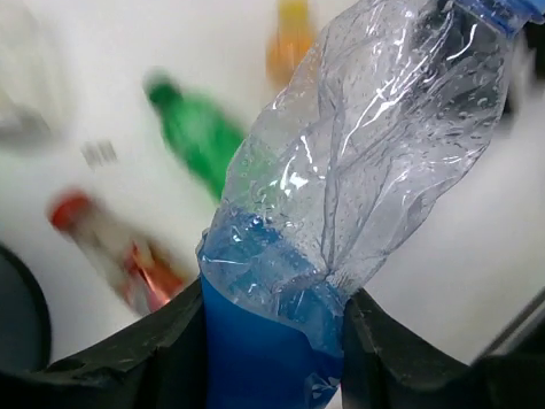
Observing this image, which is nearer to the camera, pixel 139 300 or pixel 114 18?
pixel 139 300

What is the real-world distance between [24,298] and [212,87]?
0.909 ft

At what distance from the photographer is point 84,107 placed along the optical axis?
1.598 feet

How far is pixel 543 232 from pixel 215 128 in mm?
358

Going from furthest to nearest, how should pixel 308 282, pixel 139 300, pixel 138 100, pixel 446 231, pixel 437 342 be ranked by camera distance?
1. pixel 138 100
2. pixel 446 231
3. pixel 437 342
4. pixel 139 300
5. pixel 308 282

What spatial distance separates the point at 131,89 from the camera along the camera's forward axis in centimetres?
49.6

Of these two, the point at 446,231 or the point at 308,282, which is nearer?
the point at 308,282

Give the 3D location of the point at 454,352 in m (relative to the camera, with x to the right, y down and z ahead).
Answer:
(0.177, 0.143, 0.419)

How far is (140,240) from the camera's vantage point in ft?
1.40

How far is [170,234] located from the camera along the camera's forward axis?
1.467 feet

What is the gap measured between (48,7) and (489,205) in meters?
0.53

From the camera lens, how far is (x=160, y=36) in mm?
517

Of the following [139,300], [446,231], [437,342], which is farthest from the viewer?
[446,231]

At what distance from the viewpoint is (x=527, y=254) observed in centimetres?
45.3

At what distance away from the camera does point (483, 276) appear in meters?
0.44

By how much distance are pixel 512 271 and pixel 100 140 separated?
44.5 centimetres

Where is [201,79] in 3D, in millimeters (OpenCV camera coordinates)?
(-76, -134, 502)

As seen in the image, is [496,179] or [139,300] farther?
[496,179]

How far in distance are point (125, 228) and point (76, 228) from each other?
4.6cm

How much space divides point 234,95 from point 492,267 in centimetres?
32.6

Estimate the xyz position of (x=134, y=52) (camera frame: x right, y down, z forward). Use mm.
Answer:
(-149, -165, 510)

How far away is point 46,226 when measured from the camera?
44.5 centimetres

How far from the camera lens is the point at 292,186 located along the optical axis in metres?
0.15
